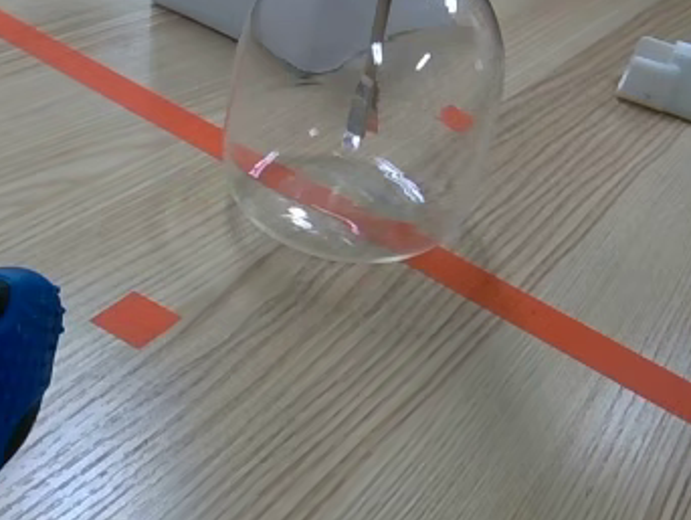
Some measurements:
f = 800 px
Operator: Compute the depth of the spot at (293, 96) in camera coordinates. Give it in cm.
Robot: 24.3 cm
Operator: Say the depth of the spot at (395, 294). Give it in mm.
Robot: 279 mm
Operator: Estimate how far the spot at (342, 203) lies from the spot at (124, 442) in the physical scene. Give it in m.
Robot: 0.099 m
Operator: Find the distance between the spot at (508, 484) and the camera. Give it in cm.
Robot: 22.1 cm
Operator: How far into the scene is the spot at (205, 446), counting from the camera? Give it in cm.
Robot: 21.1 cm
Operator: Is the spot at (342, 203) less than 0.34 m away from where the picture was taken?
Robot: Yes
